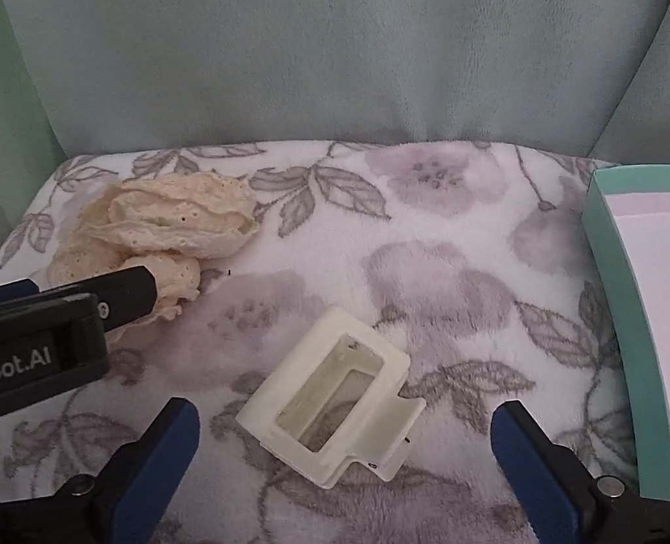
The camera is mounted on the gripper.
How far away does the teal-rimmed tray at <622, 300> sit from the point where this was shot, in cm? Answer in JSON. -> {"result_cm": 12.6}
how far away is the scrunchie at <165, 229> from the camera in this shot
[cm] Answer in JSON. -> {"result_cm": 15.4}
Pixel <577, 263> is how far from the teal-rimmed tray at <622, 300>, in cm? Answer in JSON. -> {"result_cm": 4.2}
Tell me the distance from the camera to pixel <307, 245>. [cm] Answer in JSON. -> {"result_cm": 19.1}
Work out which of pixel <54, 15> and pixel <262, 415> is closer to the camera. Answer in JSON. -> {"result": "pixel <262, 415>"}
How far is the scrunchie at <165, 229> located from pixel <231, 382>, in cm? Answer in JSON. -> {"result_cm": 6.8}
Guess how far pixel <435, 226> is from the lens. [cm] Answer in JSON. -> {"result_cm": 18.8}
